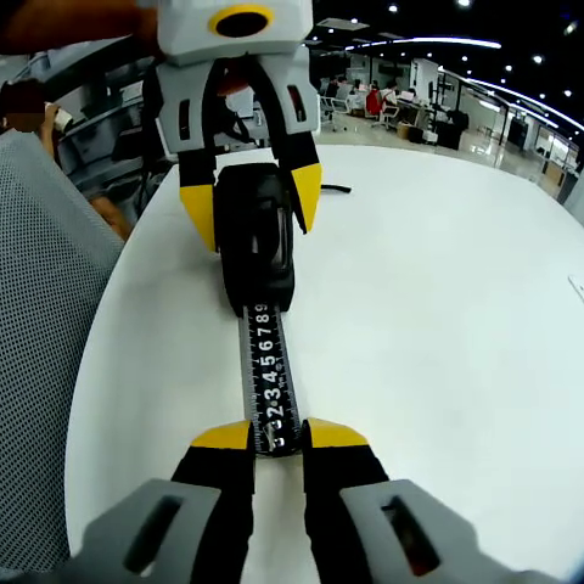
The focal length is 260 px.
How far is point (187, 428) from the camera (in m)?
0.124
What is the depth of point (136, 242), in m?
0.247
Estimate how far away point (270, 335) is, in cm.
15.3
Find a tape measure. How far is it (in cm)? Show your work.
Location: (268, 382)
Edge pixels: (245, 384), (290, 376)
Size in the image = √((290 − 245)² + (384 − 376)²) = 46 px
Actual size ≈ 2.5 cm
Distance = focal length × actual size / size in the image = 260 × 2.5 / 46 = 14.1 cm
